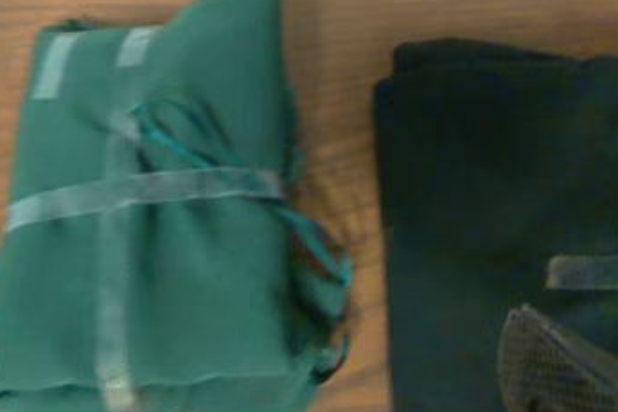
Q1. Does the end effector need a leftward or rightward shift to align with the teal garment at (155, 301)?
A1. left

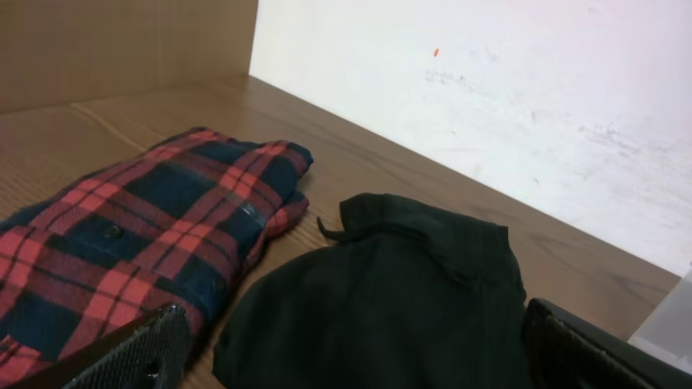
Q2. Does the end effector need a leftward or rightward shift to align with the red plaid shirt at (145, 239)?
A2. left

